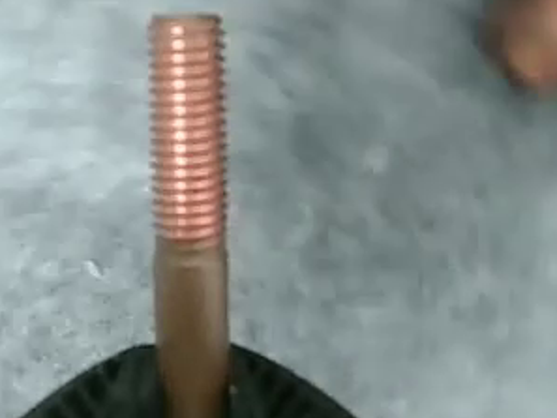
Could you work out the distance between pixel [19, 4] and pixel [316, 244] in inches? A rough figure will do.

3

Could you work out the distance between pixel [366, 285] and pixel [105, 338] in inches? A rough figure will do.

2

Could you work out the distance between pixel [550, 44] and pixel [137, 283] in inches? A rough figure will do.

3

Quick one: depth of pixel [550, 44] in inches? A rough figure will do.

6

